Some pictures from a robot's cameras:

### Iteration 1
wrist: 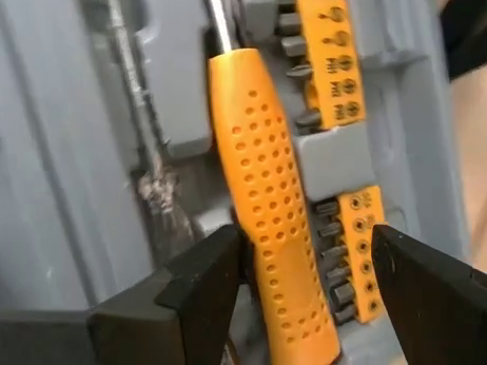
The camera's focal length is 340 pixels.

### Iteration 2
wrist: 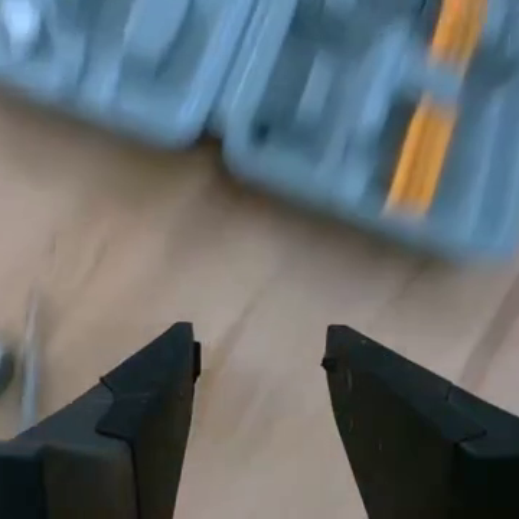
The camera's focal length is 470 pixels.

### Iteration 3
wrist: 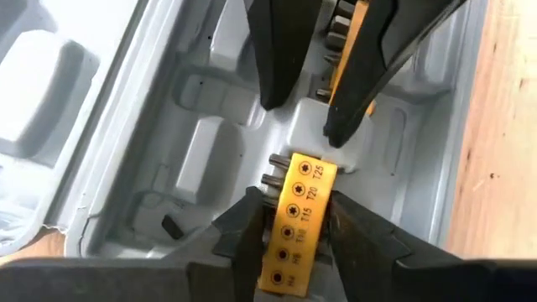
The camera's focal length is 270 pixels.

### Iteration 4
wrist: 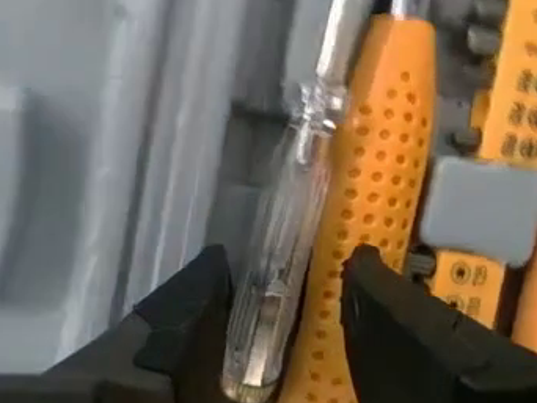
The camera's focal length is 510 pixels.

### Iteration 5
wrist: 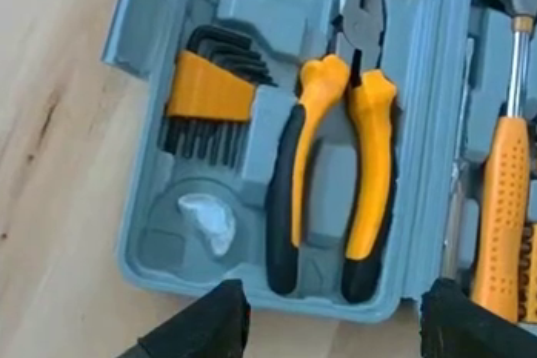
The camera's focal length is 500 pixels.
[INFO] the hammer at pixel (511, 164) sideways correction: 100 millimeters right
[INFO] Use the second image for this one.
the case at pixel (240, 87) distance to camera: 188 millimeters
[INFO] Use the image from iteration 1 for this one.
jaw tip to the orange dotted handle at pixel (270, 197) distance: 24 millimeters
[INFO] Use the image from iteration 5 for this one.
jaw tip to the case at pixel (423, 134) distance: 148 millimeters
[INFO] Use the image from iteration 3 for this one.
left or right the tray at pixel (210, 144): left
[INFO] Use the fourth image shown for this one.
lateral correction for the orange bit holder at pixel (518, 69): 50 millimeters right
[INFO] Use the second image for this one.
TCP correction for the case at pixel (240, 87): 0 millimeters left, 59 millimeters up
